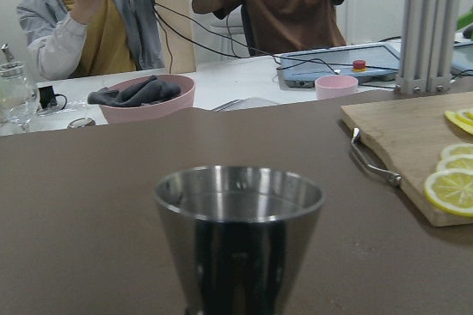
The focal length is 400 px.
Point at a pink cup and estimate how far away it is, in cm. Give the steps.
Location: (329, 86)
Edges: (316, 88), (357, 82)
Size in the image = sqrt((357 - 316)**2 + (88 - 82)**2) = 41 px
Actual size ~ 8.4 cm
Depth = focal length * actual size / size in the image = 400 * 8.4 / 41 = 82.0 cm
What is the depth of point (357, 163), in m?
0.475
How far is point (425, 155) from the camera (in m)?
0.452
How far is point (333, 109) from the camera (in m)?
0.621
